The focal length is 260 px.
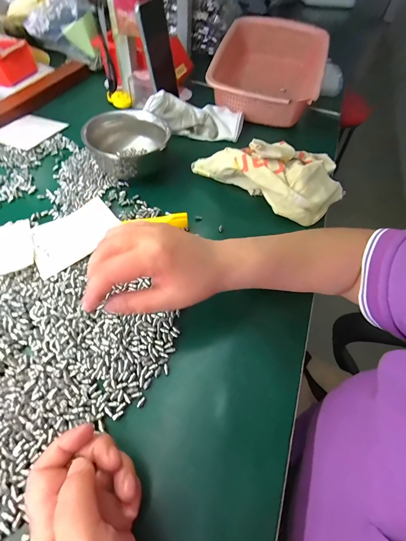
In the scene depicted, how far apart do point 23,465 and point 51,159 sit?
1.404 feet

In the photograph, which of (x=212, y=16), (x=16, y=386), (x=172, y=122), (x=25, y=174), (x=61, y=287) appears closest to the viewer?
(x=16, y=386)

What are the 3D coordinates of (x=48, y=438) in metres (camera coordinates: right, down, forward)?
(-0.129, 0.141, 0.219)

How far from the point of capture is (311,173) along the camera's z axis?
1.226 ft

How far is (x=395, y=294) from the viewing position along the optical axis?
27.9 centimetres

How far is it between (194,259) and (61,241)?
212mm

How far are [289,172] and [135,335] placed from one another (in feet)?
0.969

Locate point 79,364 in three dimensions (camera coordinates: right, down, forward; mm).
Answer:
(-120, 91, 256)

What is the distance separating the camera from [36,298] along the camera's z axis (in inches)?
11.34

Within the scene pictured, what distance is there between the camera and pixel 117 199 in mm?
396

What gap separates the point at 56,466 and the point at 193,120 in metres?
0.518

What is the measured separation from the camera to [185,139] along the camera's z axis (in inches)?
19.60

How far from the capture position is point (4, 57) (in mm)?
500

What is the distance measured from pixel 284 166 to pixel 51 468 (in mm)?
405

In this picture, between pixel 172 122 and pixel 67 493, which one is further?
pixel 172 122

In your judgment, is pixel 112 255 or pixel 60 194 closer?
pixel 112 255

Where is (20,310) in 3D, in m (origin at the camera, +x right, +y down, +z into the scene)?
(-0.194, 0.043, 0.279)

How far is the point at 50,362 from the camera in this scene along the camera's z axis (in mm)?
258

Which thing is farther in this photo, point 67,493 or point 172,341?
point 172,341

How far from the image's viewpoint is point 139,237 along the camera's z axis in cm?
21.2

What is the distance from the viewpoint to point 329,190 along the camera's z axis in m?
0.393

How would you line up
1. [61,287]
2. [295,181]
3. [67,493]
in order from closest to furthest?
1. [67,493]
2. [61,287]
3. [295,181]

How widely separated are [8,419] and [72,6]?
754 mm
